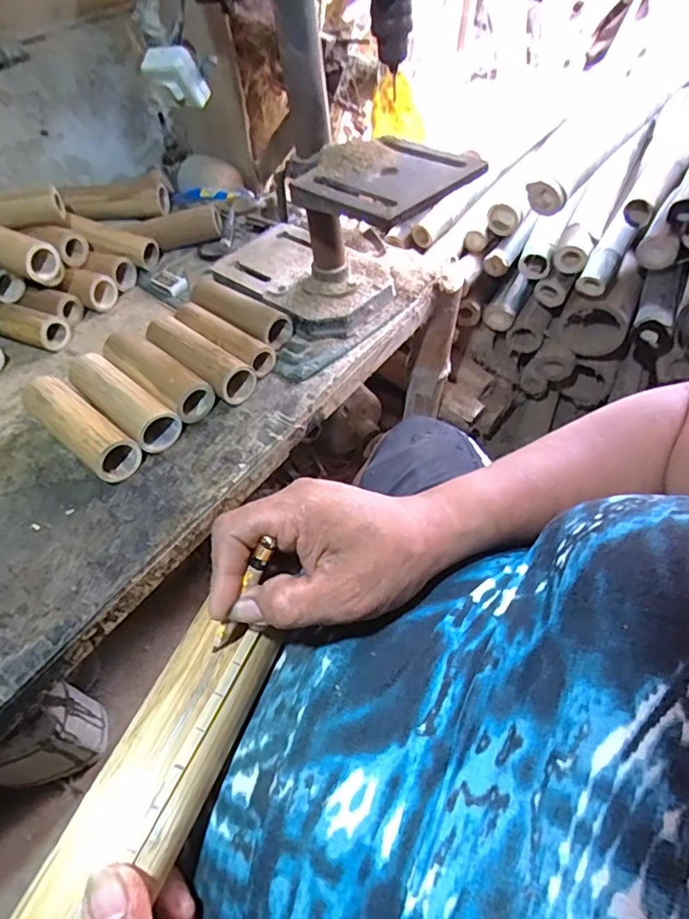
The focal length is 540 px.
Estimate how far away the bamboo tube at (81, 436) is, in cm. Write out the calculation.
Edges: (29, 384), (133, 474)
Actual size ≈ 17.0 cm
Size in pixels = sqrt((133 - 29)^2 + (474 - 384)^2) = 138 px
Depth = focal length * actual size / size in pixels = 540 * 17.0 / 138 = 66.5 cm
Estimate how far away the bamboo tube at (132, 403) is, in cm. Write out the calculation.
Edges: (75, 358), (172, 444)
Actual size ≈ 16.7 cm
Size in pixels = sqrt((172 - 75)^2 + (444 - 358)^2) = 130 px
Depth = focal length * actual size / size in pixels = 540 * 16.7 / 130 = 69.4 cm
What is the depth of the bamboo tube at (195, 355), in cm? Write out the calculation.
Edges: (154, 319), (249, 397)
Actual size ≈ 16.8 cm
Size in pixels = sqrt((249 - 154)^2 + (397 - 319)^2) = 123 px
Depth = focal length * actual size / size in pixels = 540 * 16.8 / 123 = 73.8 cm
